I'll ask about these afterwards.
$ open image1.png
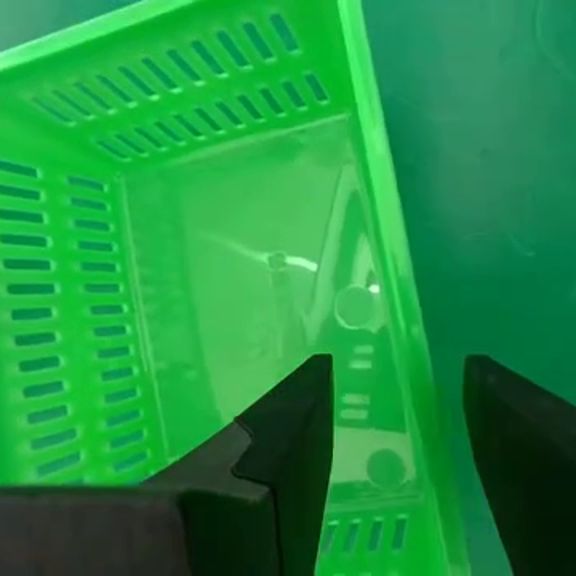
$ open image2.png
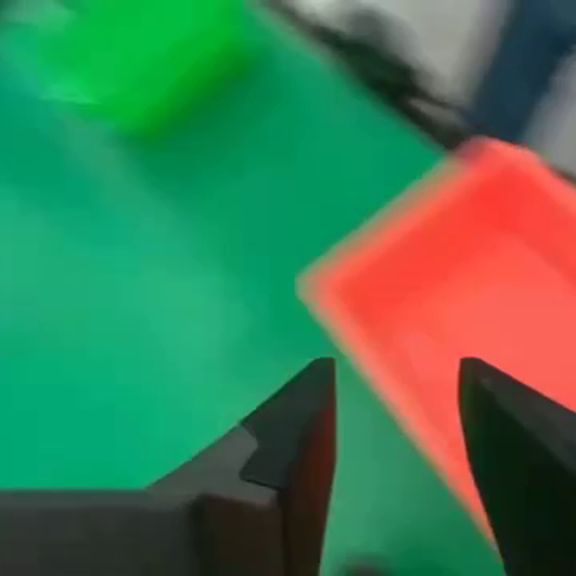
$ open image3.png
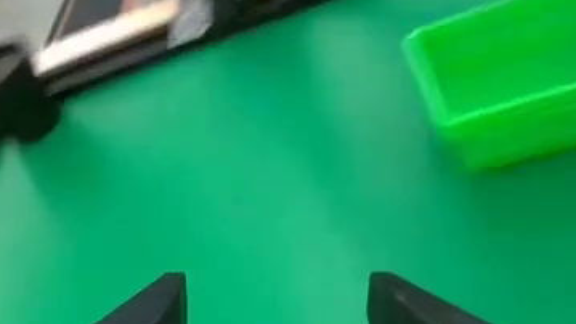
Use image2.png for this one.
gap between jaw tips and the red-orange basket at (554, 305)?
7.1 inches

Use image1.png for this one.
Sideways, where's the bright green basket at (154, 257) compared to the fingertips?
left: 3.2 inches

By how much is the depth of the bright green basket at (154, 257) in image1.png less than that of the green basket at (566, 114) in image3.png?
6.4 inches

